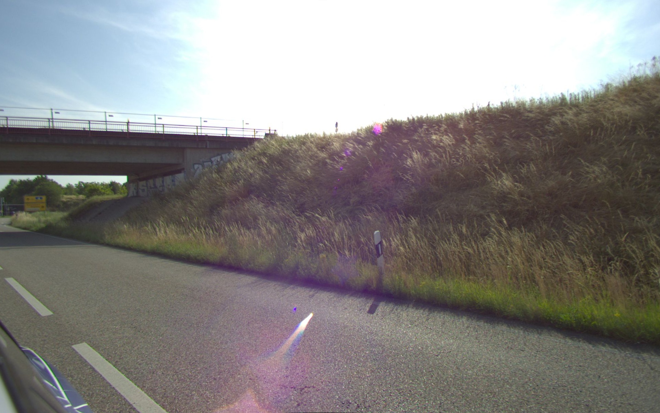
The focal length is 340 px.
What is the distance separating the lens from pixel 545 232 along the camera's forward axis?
779 cm

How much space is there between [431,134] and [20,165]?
31.3 m

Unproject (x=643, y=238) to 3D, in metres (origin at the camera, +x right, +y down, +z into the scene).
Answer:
(6.18, 0.62, 6.65)

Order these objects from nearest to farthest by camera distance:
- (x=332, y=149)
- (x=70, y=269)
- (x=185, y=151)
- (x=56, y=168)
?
1. (x=70, y=269)
2. (x=332, y=149)
3. (x=185, y=151)
4. (x=56, y=168)

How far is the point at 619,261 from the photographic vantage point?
639 cm

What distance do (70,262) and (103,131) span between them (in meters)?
19.3

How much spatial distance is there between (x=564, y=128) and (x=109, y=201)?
122 feet

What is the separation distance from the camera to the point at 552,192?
28.7 ft

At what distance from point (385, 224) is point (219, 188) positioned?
13680 millimetres

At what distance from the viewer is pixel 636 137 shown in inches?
359

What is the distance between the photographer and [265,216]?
1412cm

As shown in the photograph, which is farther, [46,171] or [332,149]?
[46,171]

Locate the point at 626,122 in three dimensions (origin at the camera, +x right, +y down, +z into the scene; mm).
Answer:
(8600, -2311, 9793)

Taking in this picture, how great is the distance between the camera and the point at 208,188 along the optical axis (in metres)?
22.1

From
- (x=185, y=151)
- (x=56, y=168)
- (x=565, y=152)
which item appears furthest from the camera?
(x=56, y=168)

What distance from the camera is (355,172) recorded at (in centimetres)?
1465

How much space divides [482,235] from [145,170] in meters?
31.6

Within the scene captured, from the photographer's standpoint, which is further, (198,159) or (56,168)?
(56,168)

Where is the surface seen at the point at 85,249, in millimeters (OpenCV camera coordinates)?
(-10040, 1779, 14406)

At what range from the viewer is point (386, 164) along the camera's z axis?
14.5 m

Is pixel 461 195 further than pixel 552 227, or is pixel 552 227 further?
pixel 461 195

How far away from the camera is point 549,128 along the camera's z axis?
37.5 ft

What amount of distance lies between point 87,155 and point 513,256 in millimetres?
29932
